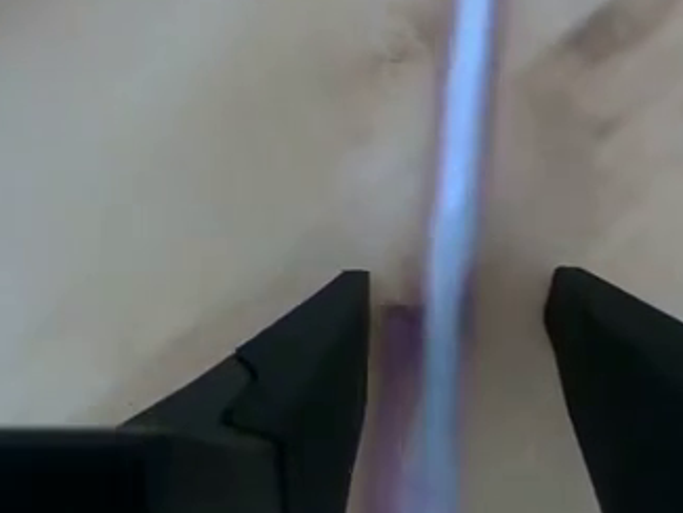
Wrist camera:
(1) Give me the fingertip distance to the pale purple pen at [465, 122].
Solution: about 1.3 inches
